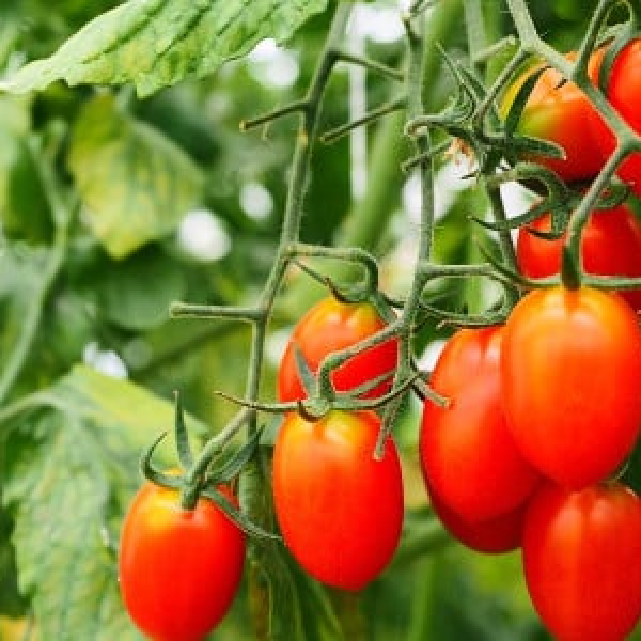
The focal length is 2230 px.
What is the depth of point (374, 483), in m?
0.501
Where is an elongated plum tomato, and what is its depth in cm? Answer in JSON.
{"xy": [575, 381], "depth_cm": 45.8}
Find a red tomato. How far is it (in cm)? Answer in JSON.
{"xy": [473, 432], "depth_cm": 49.0}
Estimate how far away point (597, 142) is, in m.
0.508
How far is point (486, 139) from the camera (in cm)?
49.6
